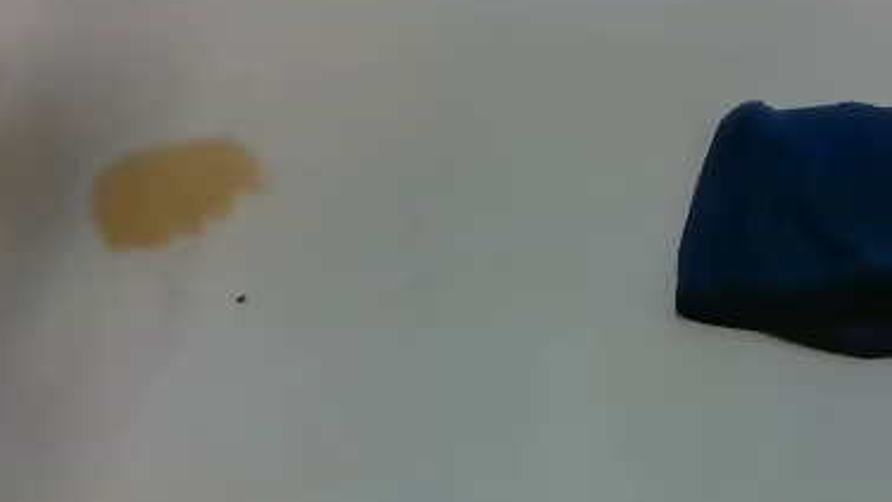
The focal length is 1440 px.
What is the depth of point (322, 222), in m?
0.614
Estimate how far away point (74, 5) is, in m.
0.687
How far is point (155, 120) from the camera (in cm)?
64.6
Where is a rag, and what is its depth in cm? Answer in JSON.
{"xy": [828, 224], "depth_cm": 59.8}
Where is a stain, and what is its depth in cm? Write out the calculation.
Pixel: (179, 189)
Opposite edges: (90, 209), (263, 178)
Apparent size = √((263 − 90)² + (209 − 178)²) = 176 px
Physical size ≈ 7.3 cm
Distance from the camera = focal length × physical size / apparent size = 1440 × 7.3 / 176 = 59.7 cm
